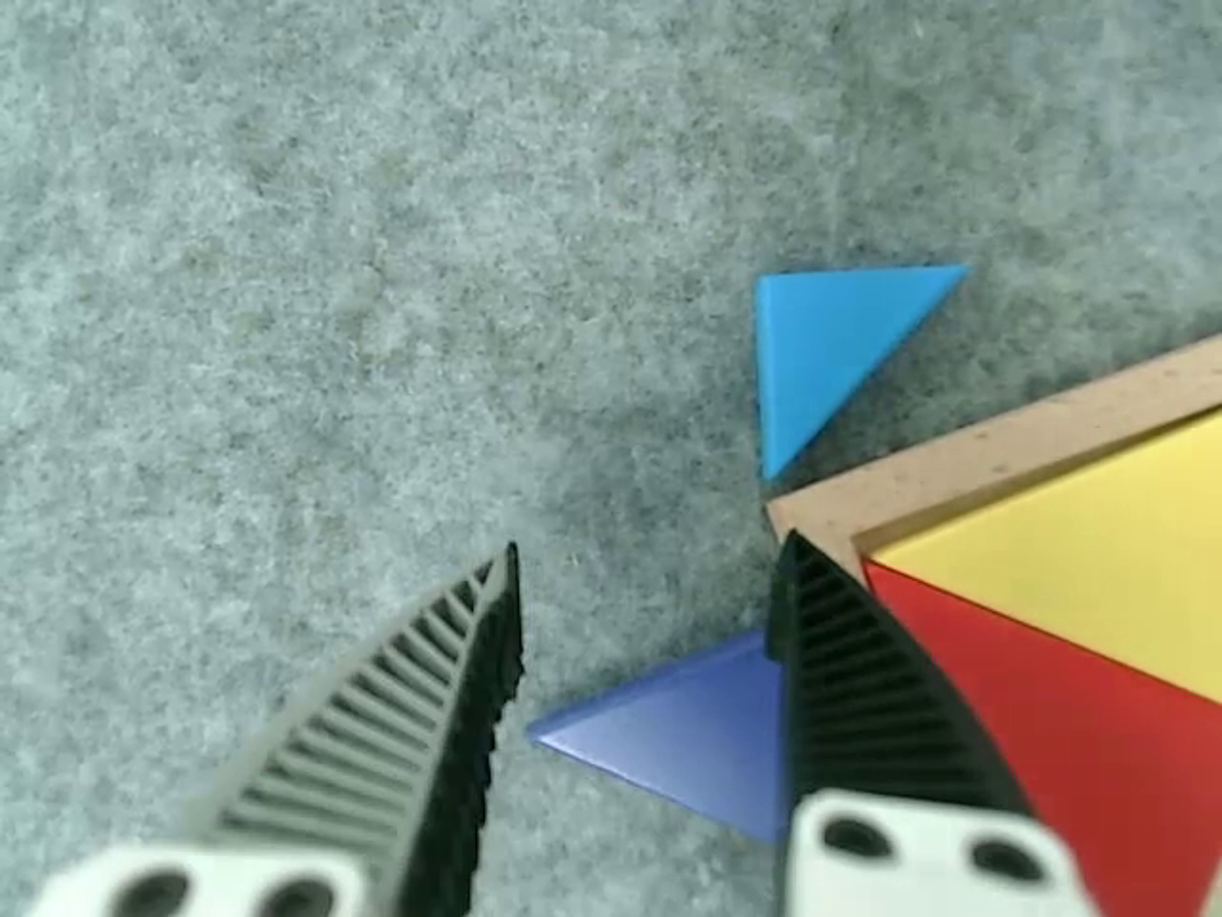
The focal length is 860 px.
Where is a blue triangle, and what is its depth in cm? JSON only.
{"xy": [829, 342], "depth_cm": 14.3}
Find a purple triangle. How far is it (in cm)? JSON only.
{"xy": [680, 736], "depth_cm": 14.5}
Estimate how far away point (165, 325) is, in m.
0.167
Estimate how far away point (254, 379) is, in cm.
16.5
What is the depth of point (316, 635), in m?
0.162
